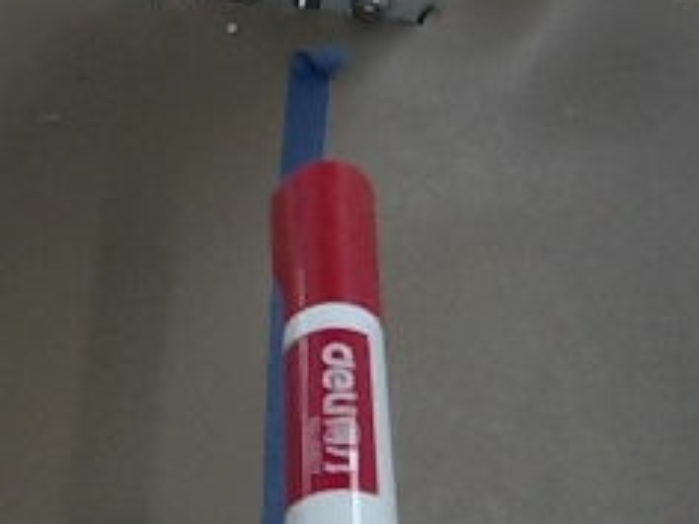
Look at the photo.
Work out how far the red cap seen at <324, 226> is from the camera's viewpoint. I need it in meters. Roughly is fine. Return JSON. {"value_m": 0.21}
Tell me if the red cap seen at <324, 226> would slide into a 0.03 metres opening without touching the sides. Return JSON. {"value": true}
